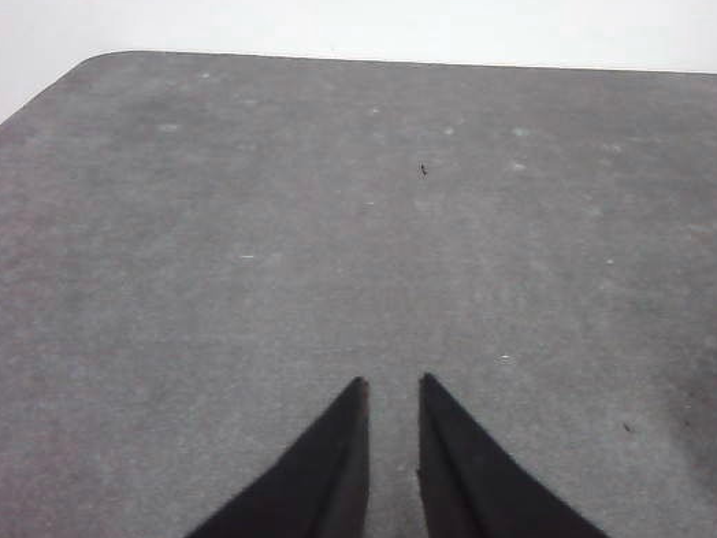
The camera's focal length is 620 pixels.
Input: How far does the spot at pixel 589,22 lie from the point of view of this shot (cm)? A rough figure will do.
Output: 67 cm
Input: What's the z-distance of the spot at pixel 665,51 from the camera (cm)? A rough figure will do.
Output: 69 cm
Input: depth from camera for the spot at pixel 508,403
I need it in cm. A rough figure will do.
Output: 28 cm
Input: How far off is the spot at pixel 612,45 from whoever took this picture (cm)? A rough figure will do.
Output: 68 cm
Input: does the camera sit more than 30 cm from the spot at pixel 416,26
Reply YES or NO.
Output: YES
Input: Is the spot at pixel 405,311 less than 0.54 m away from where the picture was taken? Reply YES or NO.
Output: YES
